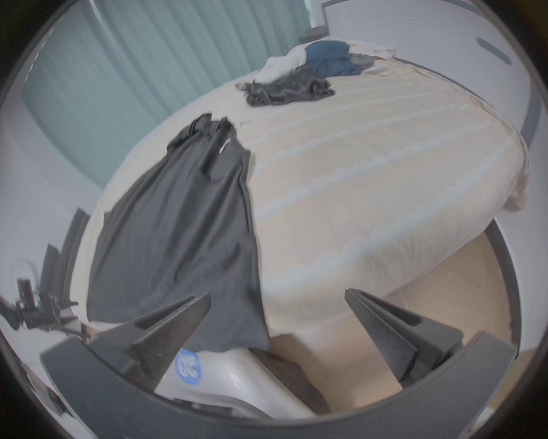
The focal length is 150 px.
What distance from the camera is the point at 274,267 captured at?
0.437 feet

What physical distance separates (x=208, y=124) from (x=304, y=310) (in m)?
0.412

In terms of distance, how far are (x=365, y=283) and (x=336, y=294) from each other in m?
0.029

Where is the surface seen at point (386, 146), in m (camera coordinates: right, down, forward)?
(0.152, -0.097, 0.156)

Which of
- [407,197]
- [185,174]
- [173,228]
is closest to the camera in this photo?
[407,197]

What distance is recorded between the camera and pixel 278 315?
4.96 inches

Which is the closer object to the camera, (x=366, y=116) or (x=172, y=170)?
(x=366, y=116)

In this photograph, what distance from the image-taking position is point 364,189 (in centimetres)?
14.0

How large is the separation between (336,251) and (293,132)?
20.1cm

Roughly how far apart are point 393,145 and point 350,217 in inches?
5.34

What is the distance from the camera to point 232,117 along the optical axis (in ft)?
1.133

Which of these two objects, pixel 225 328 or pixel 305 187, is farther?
pixel 305 187

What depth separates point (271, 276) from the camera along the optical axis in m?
0.131

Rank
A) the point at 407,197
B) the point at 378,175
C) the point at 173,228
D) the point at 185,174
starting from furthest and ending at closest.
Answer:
1. the point at 185,174
2. the point at 173,228
3. the point at 378,175
4. the point at 407,197

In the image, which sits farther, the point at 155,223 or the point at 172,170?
the point at 172,170

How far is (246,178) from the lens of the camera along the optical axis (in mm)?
203

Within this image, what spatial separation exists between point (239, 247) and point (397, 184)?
183 mm

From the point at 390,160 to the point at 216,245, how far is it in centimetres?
23.2

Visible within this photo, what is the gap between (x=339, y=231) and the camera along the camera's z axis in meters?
0.129

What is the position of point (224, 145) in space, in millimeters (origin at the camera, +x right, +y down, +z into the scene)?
(-94, -142, 261)

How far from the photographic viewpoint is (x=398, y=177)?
0.434 feet

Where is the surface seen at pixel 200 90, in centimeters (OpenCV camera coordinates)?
(-70.5, -124.0, 106.0)

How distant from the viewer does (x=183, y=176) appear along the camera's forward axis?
0.257 meters
